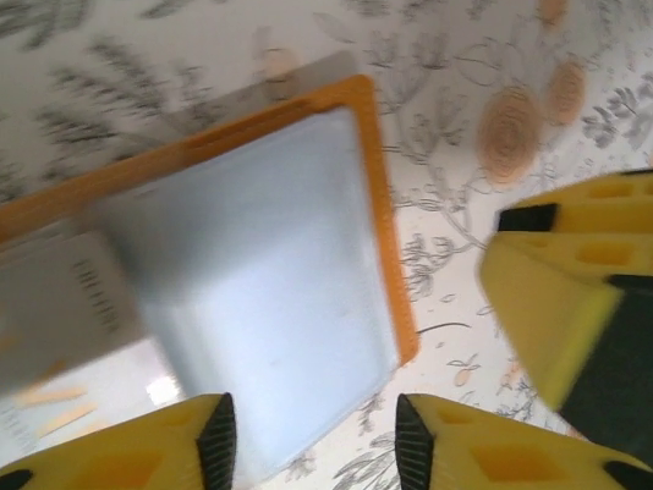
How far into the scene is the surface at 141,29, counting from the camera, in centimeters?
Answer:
Around 10.6 centimetres.
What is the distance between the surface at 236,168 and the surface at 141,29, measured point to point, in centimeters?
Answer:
Around 3.8 centimetres.
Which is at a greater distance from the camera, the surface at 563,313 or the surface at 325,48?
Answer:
The surface at 325,48.
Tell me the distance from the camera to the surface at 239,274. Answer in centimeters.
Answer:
Around 12.3 centimetres.
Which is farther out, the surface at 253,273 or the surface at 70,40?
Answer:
The surface at 253,273.
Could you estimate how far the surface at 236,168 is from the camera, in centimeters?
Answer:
Around 11.5 centimetres.
